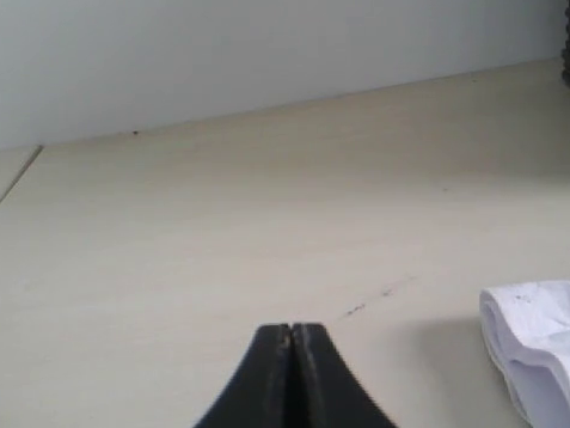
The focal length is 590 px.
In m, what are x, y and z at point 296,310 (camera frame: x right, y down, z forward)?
(0.008, 0.063, 0.383)

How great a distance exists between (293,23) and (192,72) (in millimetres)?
123

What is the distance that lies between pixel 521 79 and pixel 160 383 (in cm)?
47.9

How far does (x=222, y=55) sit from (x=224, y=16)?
42mm

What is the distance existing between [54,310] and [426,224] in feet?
0.915

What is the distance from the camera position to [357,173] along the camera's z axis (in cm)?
51.4

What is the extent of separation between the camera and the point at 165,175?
579 mm

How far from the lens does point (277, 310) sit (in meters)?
0.386

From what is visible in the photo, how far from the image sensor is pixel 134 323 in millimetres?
402

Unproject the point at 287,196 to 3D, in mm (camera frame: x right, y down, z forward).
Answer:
(2, -15, 505)

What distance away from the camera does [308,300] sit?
1.275ft

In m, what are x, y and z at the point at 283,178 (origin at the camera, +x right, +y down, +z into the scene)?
(-0.001, -0.032, 0.532)

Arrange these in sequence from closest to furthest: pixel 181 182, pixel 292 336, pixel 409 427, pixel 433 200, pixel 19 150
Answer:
pixel 292 336 → pixel 409 427 → pixel 433 200 → pixel 181 182 → pixel 19 150

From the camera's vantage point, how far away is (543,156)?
48.5 cm

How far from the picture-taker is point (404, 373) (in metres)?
0.324

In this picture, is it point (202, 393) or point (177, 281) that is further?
point (177, 281)

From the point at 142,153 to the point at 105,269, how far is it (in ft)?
0.661

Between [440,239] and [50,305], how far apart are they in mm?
287

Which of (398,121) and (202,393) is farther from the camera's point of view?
(398,121)

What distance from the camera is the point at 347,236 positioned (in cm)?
44.1

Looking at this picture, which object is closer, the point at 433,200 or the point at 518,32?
the point at 433,200

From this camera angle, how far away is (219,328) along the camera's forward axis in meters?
0.383

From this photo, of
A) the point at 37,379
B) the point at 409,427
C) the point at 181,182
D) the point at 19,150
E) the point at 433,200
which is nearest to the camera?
the point at 409,427
